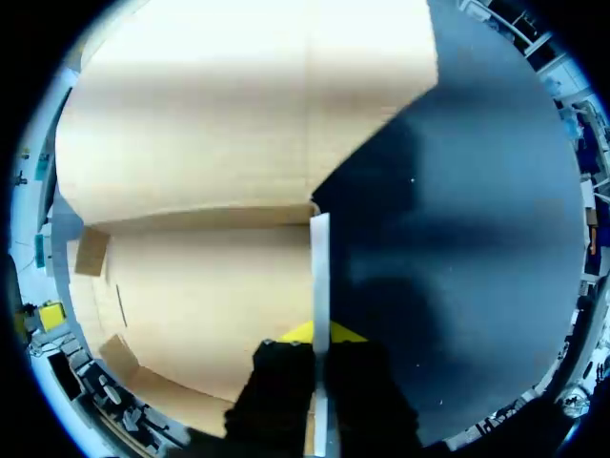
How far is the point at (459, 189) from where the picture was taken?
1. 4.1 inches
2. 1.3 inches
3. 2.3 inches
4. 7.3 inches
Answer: 1
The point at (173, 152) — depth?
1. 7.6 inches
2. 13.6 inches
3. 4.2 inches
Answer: 3
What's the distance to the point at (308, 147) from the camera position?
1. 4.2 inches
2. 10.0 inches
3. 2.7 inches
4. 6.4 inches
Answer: 1
